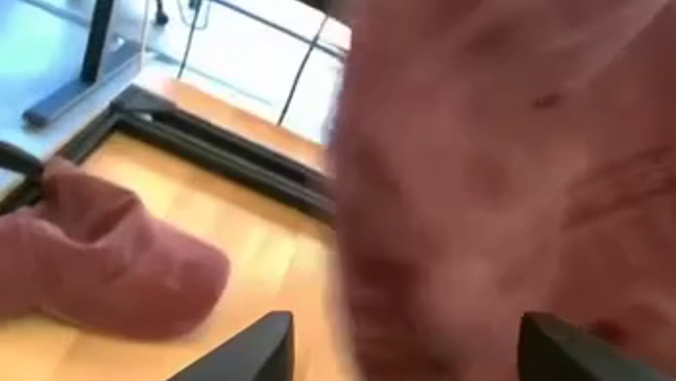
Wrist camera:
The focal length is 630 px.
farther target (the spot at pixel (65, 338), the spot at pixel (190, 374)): The spot at pixel (65, 338).
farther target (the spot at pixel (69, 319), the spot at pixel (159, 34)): The spot at pixel (159, 34).
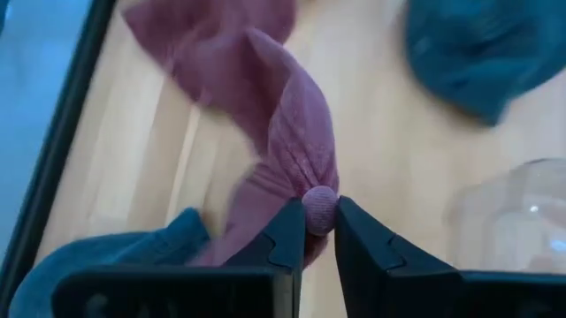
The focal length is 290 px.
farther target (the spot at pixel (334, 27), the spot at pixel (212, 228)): The spot at pixel (334, 27).
